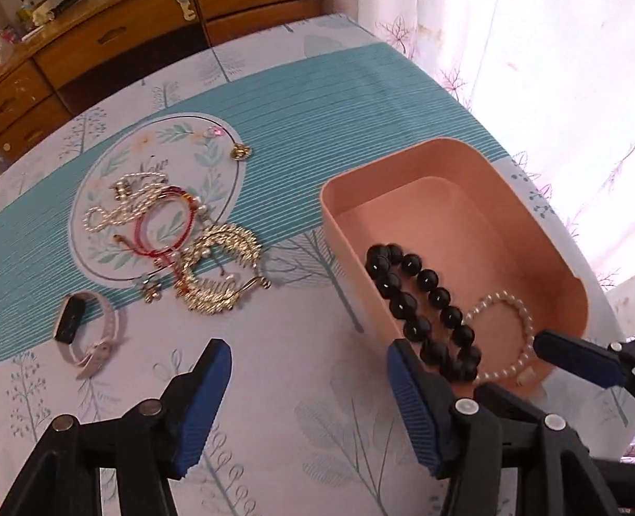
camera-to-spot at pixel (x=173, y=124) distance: 30.5 centimeters
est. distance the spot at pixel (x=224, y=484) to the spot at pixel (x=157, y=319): 12.9 centimeters
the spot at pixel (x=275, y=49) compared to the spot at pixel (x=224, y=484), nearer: the spot at pixel (x=224, y=484)
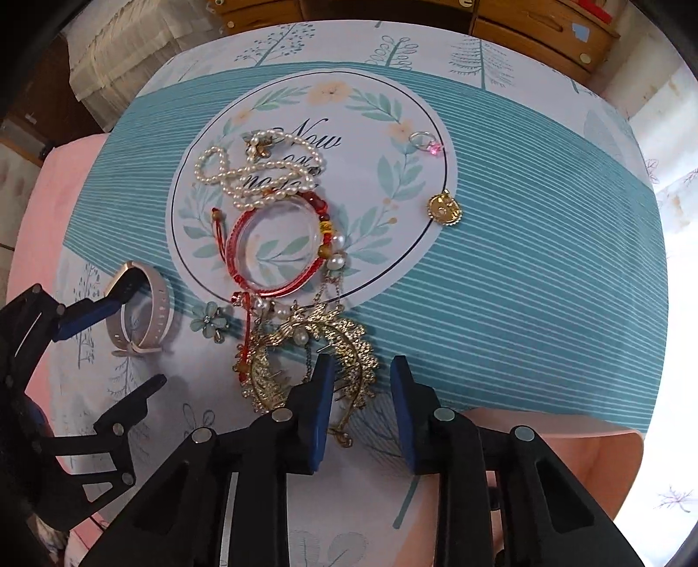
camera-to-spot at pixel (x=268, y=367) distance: 13.0 centimeters
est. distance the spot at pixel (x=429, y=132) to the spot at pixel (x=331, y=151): 6.4 centimeters
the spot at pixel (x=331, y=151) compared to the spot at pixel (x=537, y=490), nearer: the spot at pixel (x=537, y=490)
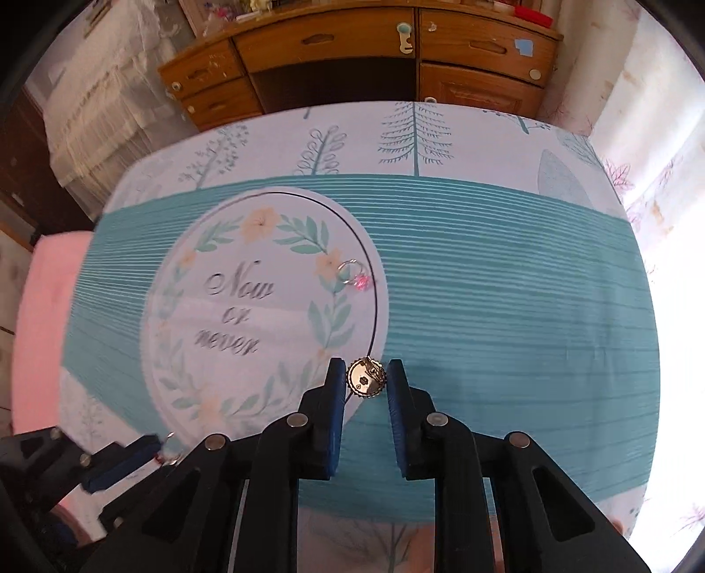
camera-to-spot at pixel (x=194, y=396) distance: 14.1 centimeters
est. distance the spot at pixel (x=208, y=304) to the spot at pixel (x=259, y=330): 4.8 centimeters
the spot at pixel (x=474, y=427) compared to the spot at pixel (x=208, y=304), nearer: the spot at pixel (x=474, y=427)
